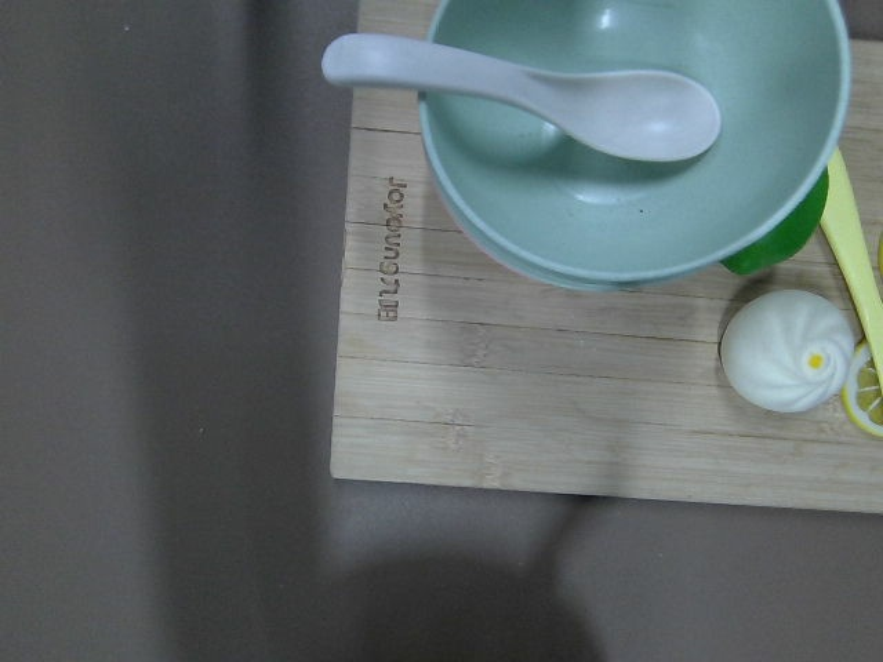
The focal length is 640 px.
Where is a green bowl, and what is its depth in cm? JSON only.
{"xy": [577, 217], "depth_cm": 25.5}
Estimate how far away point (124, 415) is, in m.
0.334
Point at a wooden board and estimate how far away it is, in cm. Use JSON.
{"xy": [504, 379], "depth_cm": 32.5}
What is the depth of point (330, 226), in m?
0.323
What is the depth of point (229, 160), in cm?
31.8
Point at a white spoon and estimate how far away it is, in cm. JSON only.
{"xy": [642, 116], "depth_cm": 24.6}
